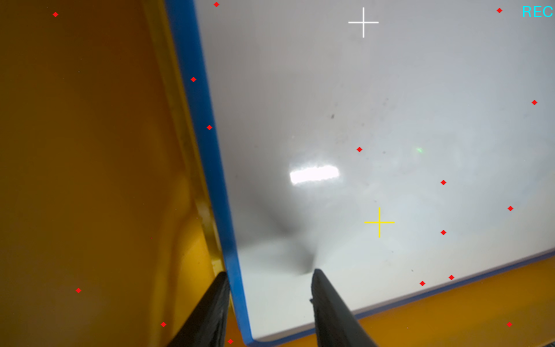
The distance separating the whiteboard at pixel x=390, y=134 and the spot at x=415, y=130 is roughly 0.010 meters.
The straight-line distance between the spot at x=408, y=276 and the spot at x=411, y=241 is 0.040 meters.
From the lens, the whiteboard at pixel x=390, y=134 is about 0.067 meters away.
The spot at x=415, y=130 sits 0.069 meters from the camera.
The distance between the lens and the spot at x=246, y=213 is 0.081 meters.
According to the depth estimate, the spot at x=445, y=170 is 0.080 meters from the camera.
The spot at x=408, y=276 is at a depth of 0.122 meters.
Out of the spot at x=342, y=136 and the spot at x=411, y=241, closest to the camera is the spot at x=342, y=136.
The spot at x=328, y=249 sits 0.097 meters from the camera.
